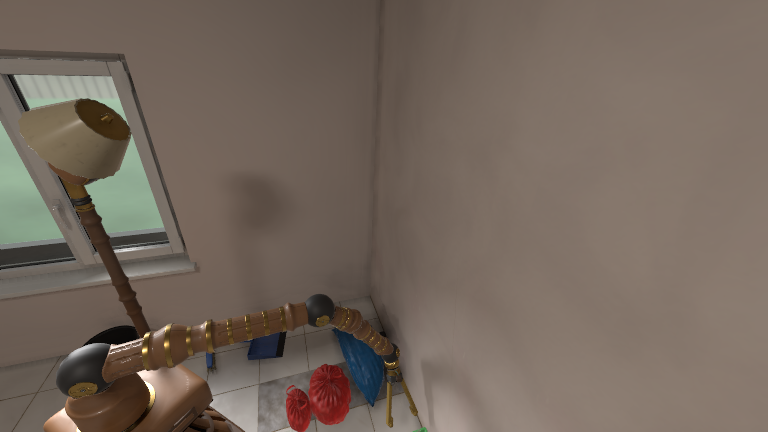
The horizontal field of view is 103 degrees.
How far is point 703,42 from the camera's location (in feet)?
1.404

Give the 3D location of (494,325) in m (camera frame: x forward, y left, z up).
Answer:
(0.964, -0.346, -0.343)

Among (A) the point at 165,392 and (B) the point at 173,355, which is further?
(A) the point at 165,392

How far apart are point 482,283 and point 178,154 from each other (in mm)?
1642

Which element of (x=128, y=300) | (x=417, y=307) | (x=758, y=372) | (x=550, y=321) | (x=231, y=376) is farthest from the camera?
(x=231, y=376)

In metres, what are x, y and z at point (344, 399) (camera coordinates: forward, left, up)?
(1.682, 0.216, -1.002)

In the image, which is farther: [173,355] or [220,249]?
[220,249]

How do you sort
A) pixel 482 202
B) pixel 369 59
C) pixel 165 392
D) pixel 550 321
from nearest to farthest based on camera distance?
pixel 550 321
pixel 482 202
pixel 165 392
pixel 369 59

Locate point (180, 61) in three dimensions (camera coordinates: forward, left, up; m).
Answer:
(1.454, 0.960, 0.729)

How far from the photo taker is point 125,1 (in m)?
1.301

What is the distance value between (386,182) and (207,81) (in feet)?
3.435

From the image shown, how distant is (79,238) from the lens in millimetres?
1740

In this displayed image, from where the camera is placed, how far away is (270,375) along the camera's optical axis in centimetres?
193.0

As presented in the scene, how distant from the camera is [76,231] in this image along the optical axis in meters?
1.719

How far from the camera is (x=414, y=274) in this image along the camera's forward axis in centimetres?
156.2

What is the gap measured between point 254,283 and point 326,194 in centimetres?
83.2

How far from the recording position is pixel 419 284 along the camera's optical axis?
1.513m

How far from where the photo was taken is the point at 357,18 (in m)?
1.595

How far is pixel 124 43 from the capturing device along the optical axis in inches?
53.65

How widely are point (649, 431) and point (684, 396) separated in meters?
0.113

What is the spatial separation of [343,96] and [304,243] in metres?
1.007

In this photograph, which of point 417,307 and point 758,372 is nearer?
point 758,372

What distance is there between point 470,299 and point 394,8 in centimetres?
132.6
